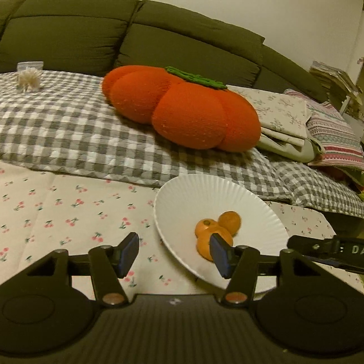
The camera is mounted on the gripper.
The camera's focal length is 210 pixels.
Q1. Calculate the distance from the white fluted plate located at x=177, y=196 to the big pumpkin-shaped orange cushion located at x=186, y=109. Reply in plain English.
A1. The estimated distance from the big pumpkin-shaped orange cushion located at x=186, y=109 to the white fluted plate located at x=177, y=196 is 5.4 inches.

Q2. Depth-wise, how much farther is the grey-and-white checked blanket located at x=51, y=128 than the point at x=162, y=285? Reply in plain English.
A2. Compared with the point at x=162, y=285, the grey-and-white checked blanket located at x=51, y=128 is farther from the lens by 3.1 inches.

Q3. Is the cherry-print cloth located at x=37, y=207 nearer the camera than the white fluted plate located at x=177, y=196 is?
A3. yes

